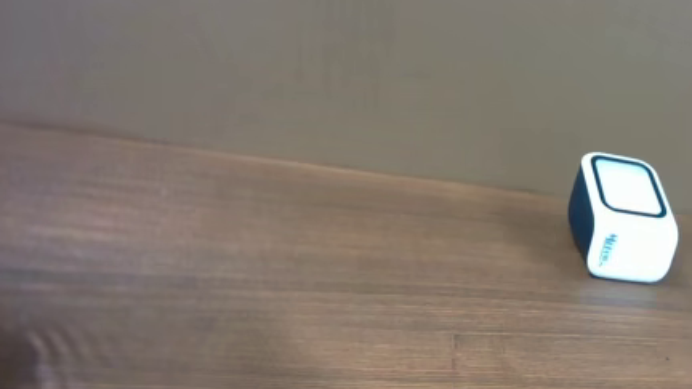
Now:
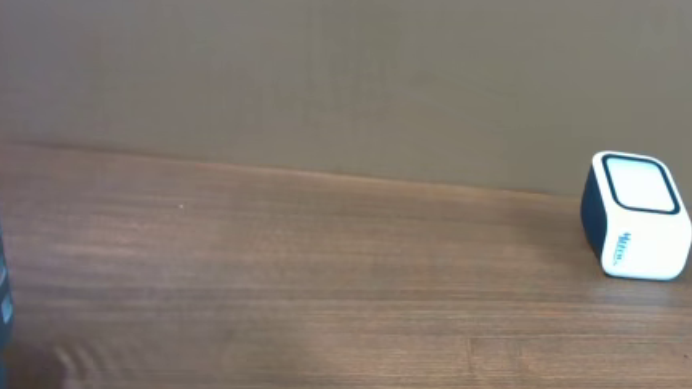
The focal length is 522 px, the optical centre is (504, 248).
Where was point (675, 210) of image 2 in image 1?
[661, 213]
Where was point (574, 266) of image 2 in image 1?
[559, 266]
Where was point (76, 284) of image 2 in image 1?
[51, 267]
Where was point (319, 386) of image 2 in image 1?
[300, 378]
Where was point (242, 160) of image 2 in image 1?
[228, 148]
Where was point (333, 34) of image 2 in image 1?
[325, 24]
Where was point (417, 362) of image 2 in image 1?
[400, 357]
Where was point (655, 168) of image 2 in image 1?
[644, 171]
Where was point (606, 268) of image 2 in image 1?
[591, 268]
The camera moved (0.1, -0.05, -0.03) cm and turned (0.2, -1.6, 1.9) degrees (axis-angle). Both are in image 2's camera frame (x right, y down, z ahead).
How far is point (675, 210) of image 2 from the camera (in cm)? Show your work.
In image 1: (661, 213)
Lens distortion: small
With the camera's turn undone = (661, 213) rotated by (-0.2, 1.6, -1.9) degrees = (676, 209)
Parallax in x = 676 - 675 = 1 px, too small to triangulate
Estimated depth ≈ 50.9 cm
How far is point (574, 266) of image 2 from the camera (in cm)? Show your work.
In image 1: (559, 266)
Lens distortion: small
With the camera's turn undone = (559, 266) rotated by (-0.2, 1.6, -1.9) degrees = (574, 266)
Parallax in x = 574 - 574 = 0 px, too small to triangulate
Estimated depth ≈ 51.4 cm
